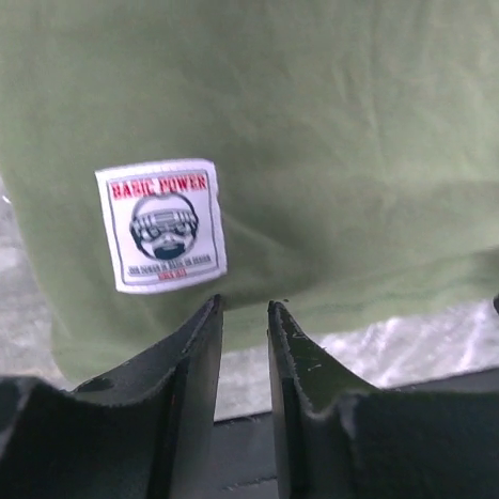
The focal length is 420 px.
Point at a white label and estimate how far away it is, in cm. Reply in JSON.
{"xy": [159, 205], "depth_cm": 13.9}
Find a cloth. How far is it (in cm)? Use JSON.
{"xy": [406, 150], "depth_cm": 17.2}
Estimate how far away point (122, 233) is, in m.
0.139
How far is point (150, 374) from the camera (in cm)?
8.2
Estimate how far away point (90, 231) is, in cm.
14.6
